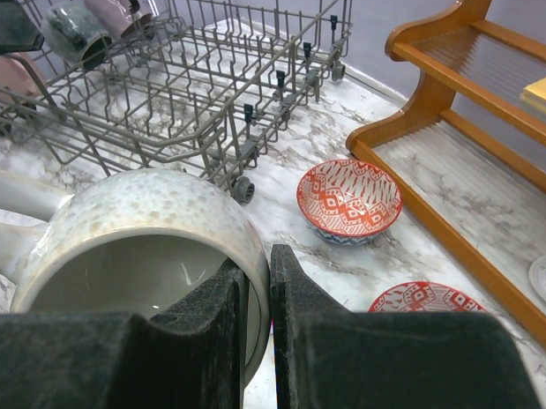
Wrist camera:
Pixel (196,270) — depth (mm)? 166
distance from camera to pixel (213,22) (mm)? 880
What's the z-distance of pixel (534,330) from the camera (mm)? 322
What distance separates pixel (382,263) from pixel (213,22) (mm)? 768
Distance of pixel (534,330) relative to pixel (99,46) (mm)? 742
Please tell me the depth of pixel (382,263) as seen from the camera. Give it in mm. 396
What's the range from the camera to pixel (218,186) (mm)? 387
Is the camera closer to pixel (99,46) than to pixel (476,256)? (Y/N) N
